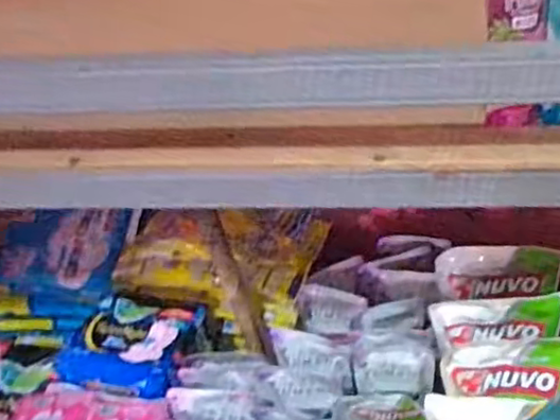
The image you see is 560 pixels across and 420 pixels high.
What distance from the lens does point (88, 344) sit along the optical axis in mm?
771

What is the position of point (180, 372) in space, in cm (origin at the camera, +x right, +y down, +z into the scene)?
(-10.0, 17.2, 75.0)

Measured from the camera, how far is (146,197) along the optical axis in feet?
1.760

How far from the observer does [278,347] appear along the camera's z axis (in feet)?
2.509

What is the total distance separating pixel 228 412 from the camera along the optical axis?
70.8cm

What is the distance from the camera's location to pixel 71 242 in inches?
34.09

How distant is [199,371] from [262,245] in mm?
151

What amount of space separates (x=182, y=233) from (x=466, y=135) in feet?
1.249

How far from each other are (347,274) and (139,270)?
0.229 meters

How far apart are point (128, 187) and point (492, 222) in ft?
1.719

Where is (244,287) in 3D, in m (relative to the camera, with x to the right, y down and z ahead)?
(-0.034, 0.083, 0.747)

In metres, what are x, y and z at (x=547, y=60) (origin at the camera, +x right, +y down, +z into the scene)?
(0.152, -0.084, 0.390)

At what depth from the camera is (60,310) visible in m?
0.885

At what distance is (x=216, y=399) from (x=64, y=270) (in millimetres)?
252

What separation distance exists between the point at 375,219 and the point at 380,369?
22.3cm

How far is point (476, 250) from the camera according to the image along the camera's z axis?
2.340 ft

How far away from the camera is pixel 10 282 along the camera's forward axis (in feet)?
2.892

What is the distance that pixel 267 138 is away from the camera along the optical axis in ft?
1.751
